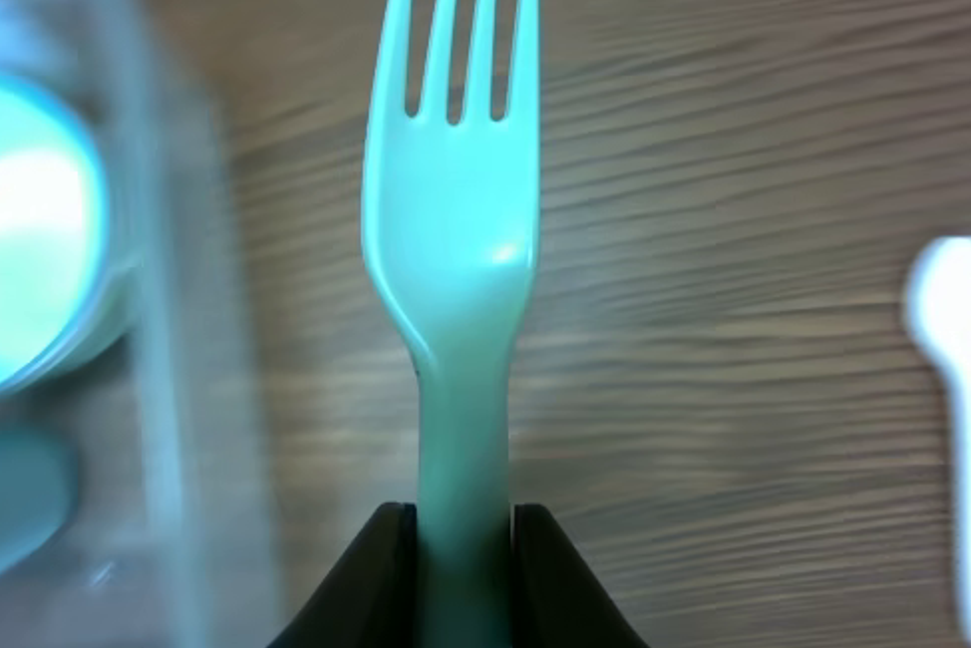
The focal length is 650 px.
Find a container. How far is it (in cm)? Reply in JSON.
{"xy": [148, 589], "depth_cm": 27.9}
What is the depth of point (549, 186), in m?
0.285
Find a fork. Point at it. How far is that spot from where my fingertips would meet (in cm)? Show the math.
Where the fingertips would meet: at (453, 542), depth ≈ 9.5 cm
Fork: at (471, 258), depth ≈ 9.9 cm
Forward = object depth − fingertip depth = 9.9 − 9.5 = 0.4 cm
Right of the fingertips ≈ 0.3 cm
Down from the fingertips ≈ -4.2 cm
Straight-line distance = √(forward² + right² + down²) = √(0.4² + 0.3² + (-4.2)²) = 4.2 cm
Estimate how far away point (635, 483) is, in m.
0.268
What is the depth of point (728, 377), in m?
0.270
